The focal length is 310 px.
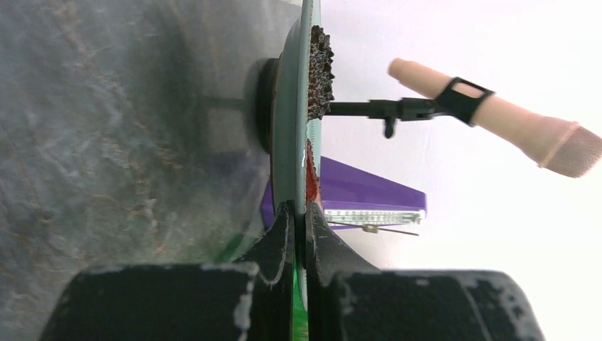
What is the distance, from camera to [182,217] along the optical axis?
208mm

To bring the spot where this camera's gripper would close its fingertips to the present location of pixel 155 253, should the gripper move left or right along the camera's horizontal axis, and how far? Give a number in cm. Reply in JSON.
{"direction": "left", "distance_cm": 8.8}

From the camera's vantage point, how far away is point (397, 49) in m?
0.552

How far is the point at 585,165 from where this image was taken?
10.51 inches

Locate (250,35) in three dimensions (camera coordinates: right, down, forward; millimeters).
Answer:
(-53, -130, 294)

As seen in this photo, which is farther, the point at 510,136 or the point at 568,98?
the point at 568,98

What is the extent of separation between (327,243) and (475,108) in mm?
297

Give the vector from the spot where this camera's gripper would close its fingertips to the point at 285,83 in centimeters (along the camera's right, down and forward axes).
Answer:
(-0.7, -5.8, -1.5)

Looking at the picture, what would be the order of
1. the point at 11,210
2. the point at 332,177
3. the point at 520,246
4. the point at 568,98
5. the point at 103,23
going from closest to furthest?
the point at 11,210 → the point at 103,23 → the point at 332,177 → the point at 568,98 → the point at 520,246

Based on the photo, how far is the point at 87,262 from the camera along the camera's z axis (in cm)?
13.7

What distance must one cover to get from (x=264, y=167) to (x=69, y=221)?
0.248m

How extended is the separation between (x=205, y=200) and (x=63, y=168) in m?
0.118

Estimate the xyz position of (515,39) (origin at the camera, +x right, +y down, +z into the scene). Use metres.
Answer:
(0.353, -0.221, 0.509)

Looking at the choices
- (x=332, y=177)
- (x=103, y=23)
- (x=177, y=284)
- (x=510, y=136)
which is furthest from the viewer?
(x=332, y=177)

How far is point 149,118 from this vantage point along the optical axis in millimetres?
169

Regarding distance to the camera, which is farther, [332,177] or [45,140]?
[332,177]

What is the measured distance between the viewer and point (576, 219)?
0.607 meters

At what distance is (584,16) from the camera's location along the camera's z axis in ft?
1.574

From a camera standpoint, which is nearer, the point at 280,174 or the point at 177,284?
the point at 177,284

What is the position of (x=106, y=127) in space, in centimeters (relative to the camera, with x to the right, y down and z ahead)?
(-9.3, -2.0, 14.1)

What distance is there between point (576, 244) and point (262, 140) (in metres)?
0.696

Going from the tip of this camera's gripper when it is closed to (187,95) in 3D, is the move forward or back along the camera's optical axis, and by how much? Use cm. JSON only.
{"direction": "forward", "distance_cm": 5.4}

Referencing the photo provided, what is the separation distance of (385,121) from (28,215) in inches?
11.90

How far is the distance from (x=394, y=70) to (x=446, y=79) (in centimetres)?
6.7

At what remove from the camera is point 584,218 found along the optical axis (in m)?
0.603

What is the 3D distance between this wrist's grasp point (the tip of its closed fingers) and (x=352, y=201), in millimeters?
234

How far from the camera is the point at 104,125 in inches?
5.52
